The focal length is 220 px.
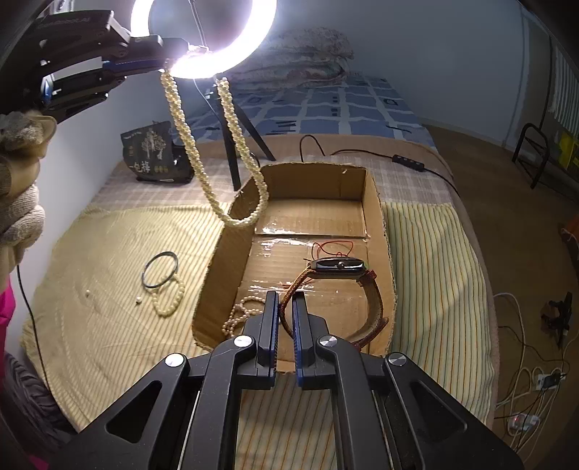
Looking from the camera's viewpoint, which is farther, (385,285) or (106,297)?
(106,297)

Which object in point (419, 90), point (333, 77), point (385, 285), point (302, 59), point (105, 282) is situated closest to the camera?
point (385, 285)

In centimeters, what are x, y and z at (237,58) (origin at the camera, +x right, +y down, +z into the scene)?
(-7.4, -28.3, 25.4)

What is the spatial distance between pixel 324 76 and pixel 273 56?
0.845 ft

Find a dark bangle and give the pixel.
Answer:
(160, 270)

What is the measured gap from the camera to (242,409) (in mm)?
178

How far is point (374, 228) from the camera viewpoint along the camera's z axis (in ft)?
0.834

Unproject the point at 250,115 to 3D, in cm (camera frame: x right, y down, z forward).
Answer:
(-12.3, -45.0, 70.4)

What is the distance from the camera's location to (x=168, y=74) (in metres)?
0.108

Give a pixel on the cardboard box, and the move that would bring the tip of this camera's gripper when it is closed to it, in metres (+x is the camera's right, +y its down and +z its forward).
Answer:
(376, 202), offset (0.109, -0.083, 0.121)

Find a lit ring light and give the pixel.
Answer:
(202, 39)

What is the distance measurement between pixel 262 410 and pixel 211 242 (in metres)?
0.240

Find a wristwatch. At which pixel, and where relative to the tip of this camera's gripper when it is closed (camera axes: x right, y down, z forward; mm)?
[338,265], offset (29, -22, -5)

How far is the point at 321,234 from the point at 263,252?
0.080m

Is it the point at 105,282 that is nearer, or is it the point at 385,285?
the point at 385,285

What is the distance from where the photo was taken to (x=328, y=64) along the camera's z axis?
0.768 meters

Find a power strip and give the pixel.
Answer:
(521, 421)

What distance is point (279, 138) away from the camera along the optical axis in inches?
20.00

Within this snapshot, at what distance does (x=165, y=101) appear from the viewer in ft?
2.431

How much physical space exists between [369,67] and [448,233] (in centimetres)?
139.5

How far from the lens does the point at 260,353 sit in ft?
0.249

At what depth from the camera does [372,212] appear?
26.7 cm

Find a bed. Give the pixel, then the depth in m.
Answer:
(414,176), 0.359 m
